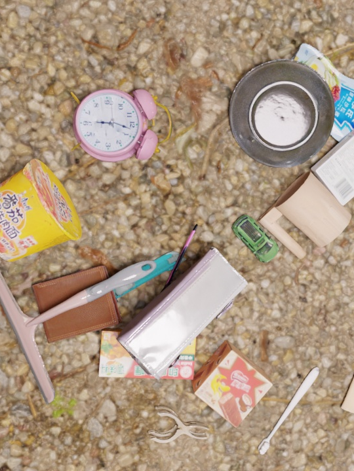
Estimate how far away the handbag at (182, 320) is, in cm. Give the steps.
Endpoints: (229, 262), (135, 359)
Physical size ≈ 21.0 cm
Size in pixels = √((229 - 135)² + (359 - 262)²) = 135 px
Focal length ≈ 600 px
Depth = focal length · physical size / size in pixels = 600 · 21.0 / 135 = 93.3 cm
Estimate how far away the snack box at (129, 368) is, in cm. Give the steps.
Endpoints: (99, 352), (194, 360)
Physical size ≈ 15.9 cm
Size in pixels = √((194 - 99)² + (360 - 352)²) = 95 px
Depth = focal length · physical size / size in pixels = 600 · 15.9 / 95 = 100.4 cm
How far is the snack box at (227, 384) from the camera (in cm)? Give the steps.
Endpoints: (205, 363), (255, 406)
Physical size ≈ 11.1 cm
Size in pixels = √((255 - 205)² + (406 - 363)²) = 66 px
Depth = focal length · physical size / size in pixels = 600 · 11.1 / 66 = 100.9 cm
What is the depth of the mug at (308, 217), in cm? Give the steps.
Endpoints: (281, 243), (331, 193)
Physical size ≈ 12.0 cm
Size in pixels = √((331 - 281)² + (243 - 193)²) = 71 px
Depth = focal length · physical size / size in pixels = 600 · 12.0 / 71 = 101.4 cm
